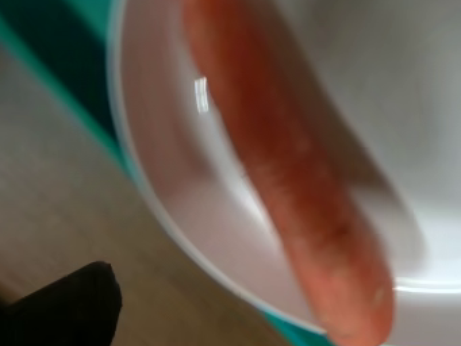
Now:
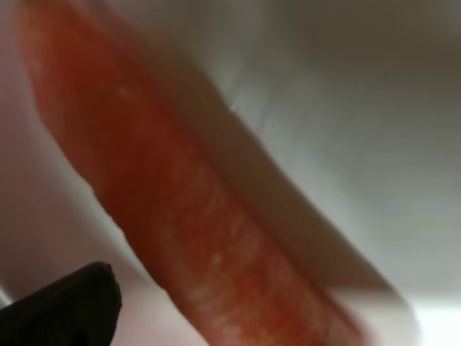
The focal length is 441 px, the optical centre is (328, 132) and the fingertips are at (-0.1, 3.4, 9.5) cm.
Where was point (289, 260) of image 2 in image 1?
[321, 157]
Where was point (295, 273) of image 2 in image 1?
[329, 169]
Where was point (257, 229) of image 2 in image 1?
[305, 132]
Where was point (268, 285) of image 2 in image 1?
[312, 175]
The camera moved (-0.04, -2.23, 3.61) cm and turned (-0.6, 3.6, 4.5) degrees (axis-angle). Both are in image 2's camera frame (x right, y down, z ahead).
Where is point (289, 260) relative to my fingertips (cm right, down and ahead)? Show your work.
In image 1: (321, 157)
Lens distortion: small
Corrected for the turn = (321, 157) rotated by (0.6, -3.6, -4.5) degrees = (295, 154)
Parallax in y = 154 - 260 = -106 px
Pixels from centre = 154 - 132 = 22 px
Depth = (focal length · move down - pixels from centre · move ahead) / parallax = (441 · (-2.23) - 22 · 3.61) / (-106) = (-983.43 - 79.42) / (-106) = -1062.85 / (-106) = 10.0 cm
Right of the camera = (x - centre x) · depth / focal length = (289 - 328) · 10.0 / 441 = -0.9 cm
Down from the camera = (y - centre y) · depth / focal length = (260 - 132) · 10.0 / 441 = 2.9 cm
From the fingertips = (right, down, depth) - fingertips = (-0.9, 2.9, 10.0) - (-0.1, 3.4, 9.5) = (-0.8, -0.5, 0.5) cm
Would the fingertips close on that exact spot? maybe
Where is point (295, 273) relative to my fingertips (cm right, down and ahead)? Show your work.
In image 1: (329, 169)
Lens distortion: small
Corrected for the turn = (329, 169) rotated by (0.6, -3.6, -4.5) degrees = (304, 165)
Parallax in y = 165 - 273 = -108 px
Pixels from centre = 165 - 132 = 33 px
Depth = (focal length · move down - pixels from centre · move ahead) / parallax = (441 · (-2.23) - 33 · 3.61) / (-108) = (-983.43 - 119.13) / (-108) = -1102.56 / (-108) = 10.2 cm
Right of the camera = (x - centre x) · depth / focal length = (295 - 328) · 10.2 / 441 = -0.8 cm
Down from the camera = (y - centre y) · depth / focal length = (273 - 132) · 10.2 / 441 = 3.3 cm
From the fingertips = (right, down, depth) - fingertips = (-0.8, 3.3, 10.2) - (-0.1, 3.4, 9.5) = (-0.7, -0.1, 0.7) cm
Would the fingertips close on that exact spot? maybe
